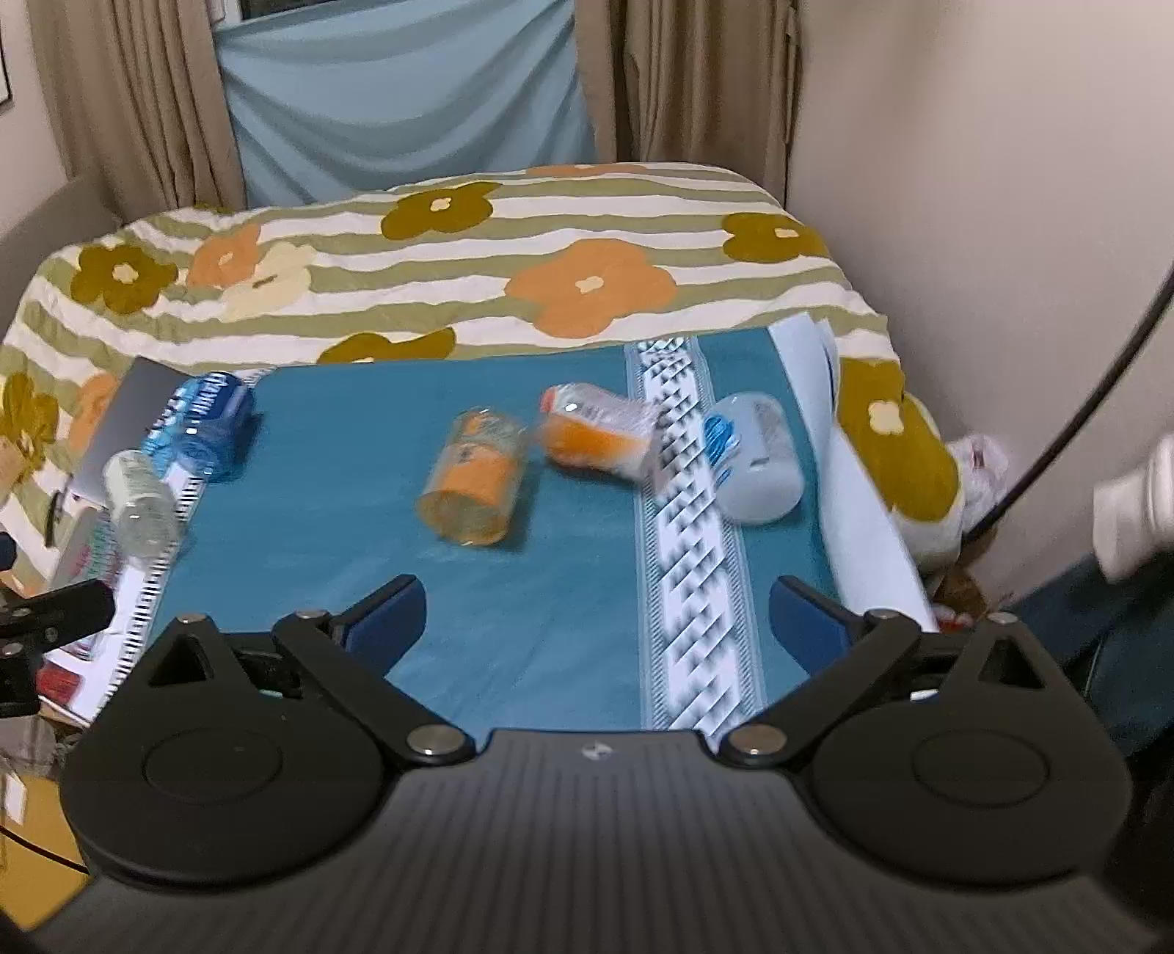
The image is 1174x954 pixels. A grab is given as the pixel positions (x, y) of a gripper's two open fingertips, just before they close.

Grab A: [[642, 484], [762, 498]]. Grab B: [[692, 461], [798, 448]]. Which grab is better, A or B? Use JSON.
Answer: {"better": "B", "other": "finger_hits_object"}

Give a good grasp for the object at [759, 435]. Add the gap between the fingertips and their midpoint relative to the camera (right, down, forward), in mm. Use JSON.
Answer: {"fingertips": [[692, 462], [800, 458]], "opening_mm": 79, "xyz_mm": [108, 7, 373]}

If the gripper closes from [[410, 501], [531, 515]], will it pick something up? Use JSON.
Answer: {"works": true}

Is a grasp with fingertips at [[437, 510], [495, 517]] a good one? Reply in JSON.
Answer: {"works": false, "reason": "too_narrow"}

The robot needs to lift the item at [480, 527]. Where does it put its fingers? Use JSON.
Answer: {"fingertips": [[415, 491], [540, 503]]}

